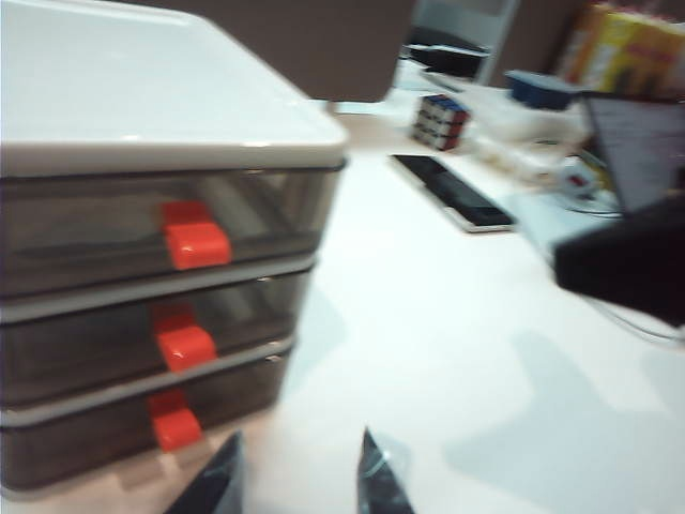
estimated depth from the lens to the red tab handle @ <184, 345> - 184 mm
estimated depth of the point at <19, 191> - 130 mm
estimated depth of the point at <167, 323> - 188 mm
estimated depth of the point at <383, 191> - 543 mm
